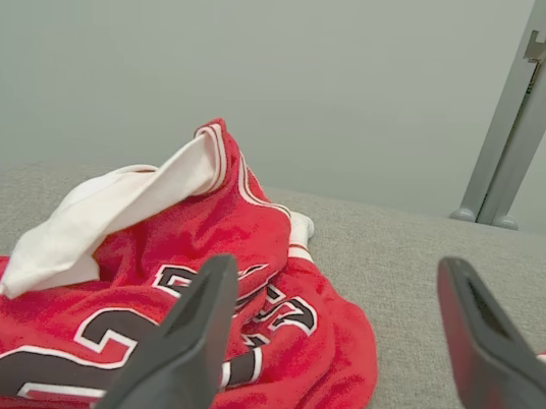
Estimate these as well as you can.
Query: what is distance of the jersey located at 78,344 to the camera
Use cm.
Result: 20.7 centimeters
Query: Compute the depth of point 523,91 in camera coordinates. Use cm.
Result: 65.5 centimeters
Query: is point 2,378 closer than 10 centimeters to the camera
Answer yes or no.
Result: no
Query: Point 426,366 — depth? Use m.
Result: 0.261 meters
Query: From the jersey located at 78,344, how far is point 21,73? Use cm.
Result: 65.3 centimeters
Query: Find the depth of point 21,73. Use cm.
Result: 74.9 centimeters
